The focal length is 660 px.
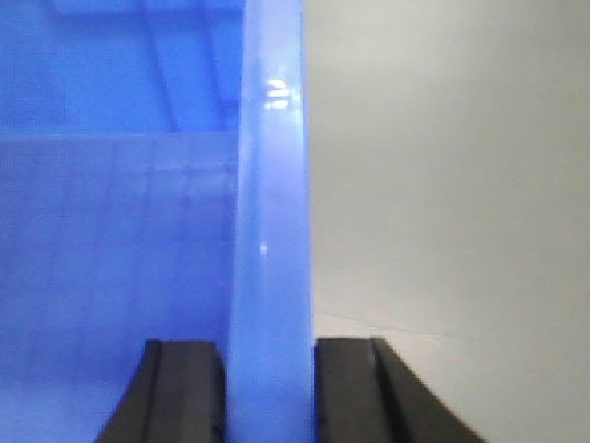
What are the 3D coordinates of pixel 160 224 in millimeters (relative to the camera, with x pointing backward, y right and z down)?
(-339, -70, 2)

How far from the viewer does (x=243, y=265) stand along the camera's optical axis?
124mm

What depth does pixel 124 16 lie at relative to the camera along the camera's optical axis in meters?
0.28

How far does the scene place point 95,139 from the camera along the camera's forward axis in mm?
315

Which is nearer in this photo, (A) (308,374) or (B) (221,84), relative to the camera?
(A) (308,374)

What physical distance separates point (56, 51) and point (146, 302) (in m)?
0.12

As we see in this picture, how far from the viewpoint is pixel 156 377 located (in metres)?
0.10

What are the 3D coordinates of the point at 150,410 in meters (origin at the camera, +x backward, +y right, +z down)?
(-0.096, -0.021, 0.027)

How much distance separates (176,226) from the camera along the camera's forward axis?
0.35 metres

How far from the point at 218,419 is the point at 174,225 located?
0.840 feet

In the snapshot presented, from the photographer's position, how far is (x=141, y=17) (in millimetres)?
277

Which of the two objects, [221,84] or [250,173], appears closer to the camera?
[250,173]

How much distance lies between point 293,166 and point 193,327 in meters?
0.18

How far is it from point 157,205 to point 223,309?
64 millimetres

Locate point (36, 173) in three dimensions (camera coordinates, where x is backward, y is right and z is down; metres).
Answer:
(-0.333, -0.133, -0.025)

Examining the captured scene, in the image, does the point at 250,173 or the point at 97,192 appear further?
the point at 97,192

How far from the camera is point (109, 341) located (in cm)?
28.4

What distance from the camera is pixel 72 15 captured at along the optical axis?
27.6 centimetres

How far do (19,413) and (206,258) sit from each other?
0.11 metres

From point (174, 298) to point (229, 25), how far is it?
0.426 feet

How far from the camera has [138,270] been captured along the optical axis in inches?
12.35
